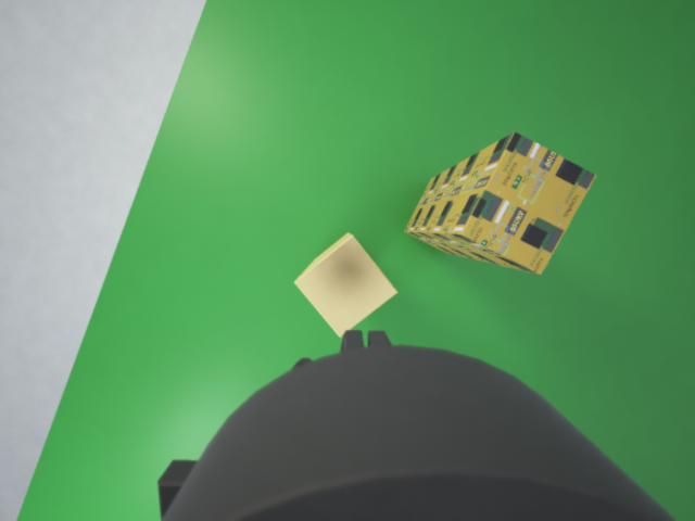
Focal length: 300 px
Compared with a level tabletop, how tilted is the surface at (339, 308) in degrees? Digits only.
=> 0
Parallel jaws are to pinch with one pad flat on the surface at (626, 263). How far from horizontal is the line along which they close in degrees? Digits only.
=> 90
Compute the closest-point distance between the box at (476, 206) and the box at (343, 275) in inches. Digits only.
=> 2.6
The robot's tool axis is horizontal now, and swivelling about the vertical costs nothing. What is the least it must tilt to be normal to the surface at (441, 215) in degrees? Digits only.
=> 0
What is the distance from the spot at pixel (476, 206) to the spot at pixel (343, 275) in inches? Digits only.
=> 4.6
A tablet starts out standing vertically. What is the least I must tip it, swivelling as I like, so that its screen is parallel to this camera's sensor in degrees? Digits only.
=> 84
